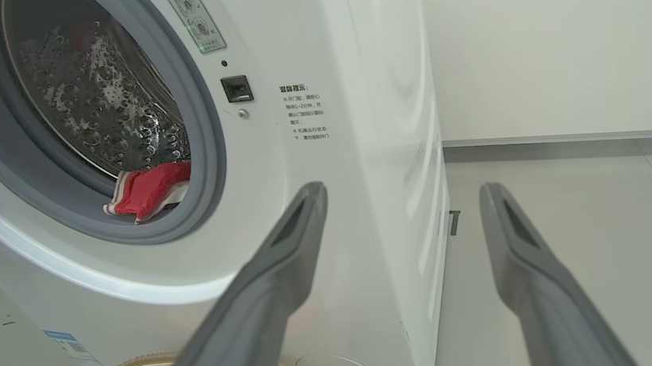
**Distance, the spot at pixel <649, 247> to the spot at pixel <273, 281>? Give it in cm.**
77.2 cm

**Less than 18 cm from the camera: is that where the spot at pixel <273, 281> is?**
Yes

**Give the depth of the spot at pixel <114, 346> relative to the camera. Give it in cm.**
59.3 cm

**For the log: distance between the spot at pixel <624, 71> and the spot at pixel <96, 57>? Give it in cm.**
89.3 cm

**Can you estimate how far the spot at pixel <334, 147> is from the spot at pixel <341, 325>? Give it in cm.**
21.9 cm

